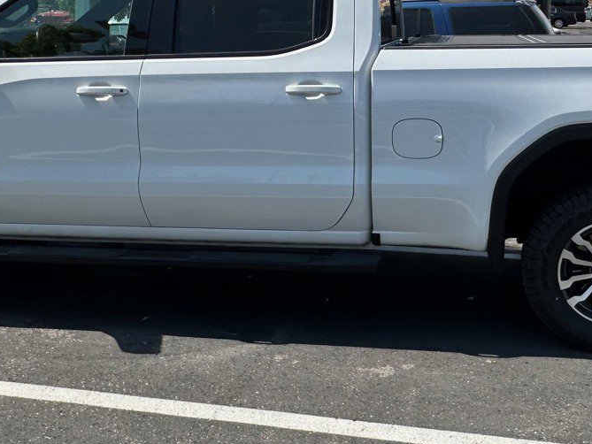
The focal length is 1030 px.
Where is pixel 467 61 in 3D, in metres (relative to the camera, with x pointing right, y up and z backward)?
(0.79, 0.74, -4.68)

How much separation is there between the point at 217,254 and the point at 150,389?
33.2 inches

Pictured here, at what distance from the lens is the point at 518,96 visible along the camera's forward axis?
15.1 feet

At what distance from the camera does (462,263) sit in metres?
6.62

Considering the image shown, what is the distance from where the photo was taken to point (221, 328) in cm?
530

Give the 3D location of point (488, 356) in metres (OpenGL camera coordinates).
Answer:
(0.90, -0.62, -4.87)

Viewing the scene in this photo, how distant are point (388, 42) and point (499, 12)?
587 centimetres

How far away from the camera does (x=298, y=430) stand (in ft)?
13.4

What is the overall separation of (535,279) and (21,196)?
258 cm

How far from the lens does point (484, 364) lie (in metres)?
4.77

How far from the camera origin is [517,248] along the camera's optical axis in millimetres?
6756

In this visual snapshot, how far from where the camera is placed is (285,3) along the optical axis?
4983mm

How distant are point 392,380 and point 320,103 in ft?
4.25

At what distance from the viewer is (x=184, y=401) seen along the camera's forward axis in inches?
172

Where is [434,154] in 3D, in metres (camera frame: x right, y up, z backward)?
(0.64, 0.32, -4.75)

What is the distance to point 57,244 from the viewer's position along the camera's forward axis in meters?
5.39

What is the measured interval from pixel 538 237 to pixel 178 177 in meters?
1.74

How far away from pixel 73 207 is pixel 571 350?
8.32 ft
